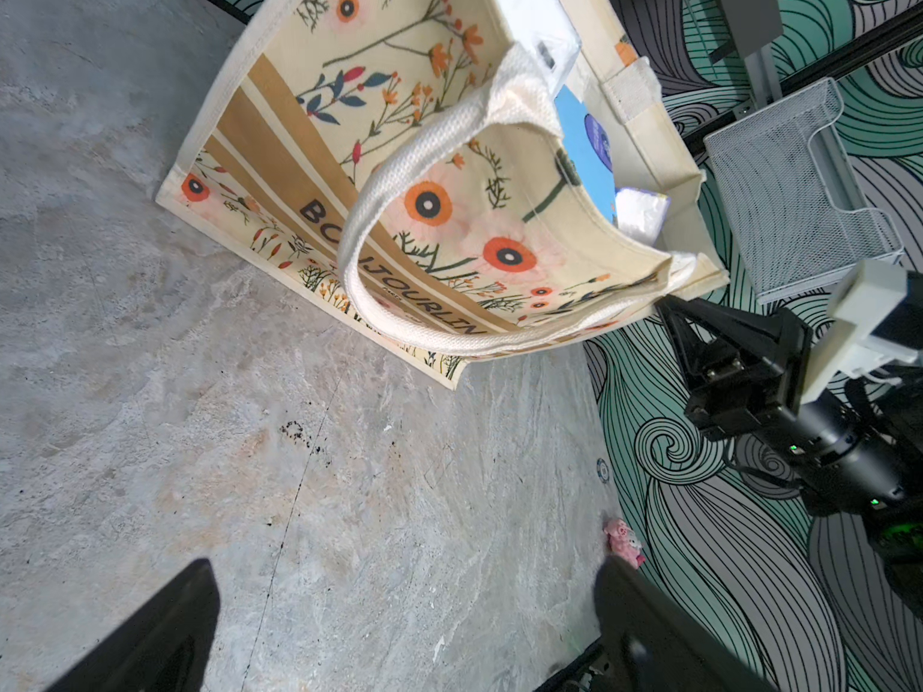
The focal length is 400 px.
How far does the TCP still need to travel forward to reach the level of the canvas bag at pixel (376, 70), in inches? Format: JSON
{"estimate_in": 6.6}
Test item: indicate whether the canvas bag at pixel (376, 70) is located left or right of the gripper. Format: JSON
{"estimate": "left"}
